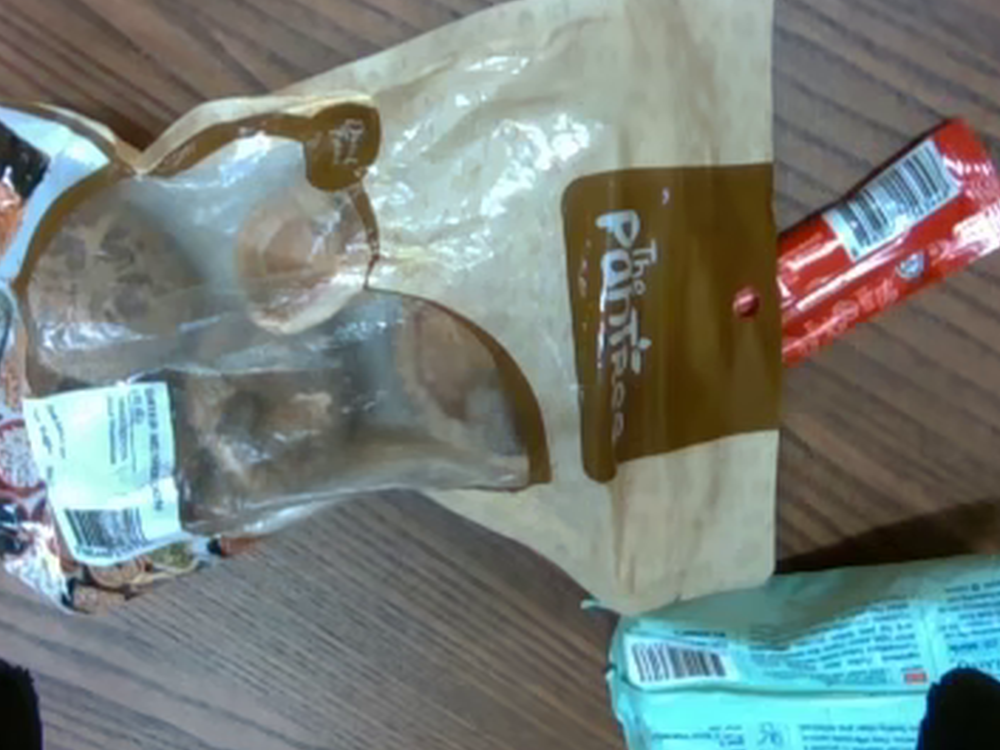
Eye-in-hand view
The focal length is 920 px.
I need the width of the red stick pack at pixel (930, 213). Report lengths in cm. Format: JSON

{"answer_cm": 3.0}

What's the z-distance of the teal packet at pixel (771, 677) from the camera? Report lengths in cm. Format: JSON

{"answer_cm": 24.0}

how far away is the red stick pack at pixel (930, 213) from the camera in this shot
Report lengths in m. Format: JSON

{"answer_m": 0.230}

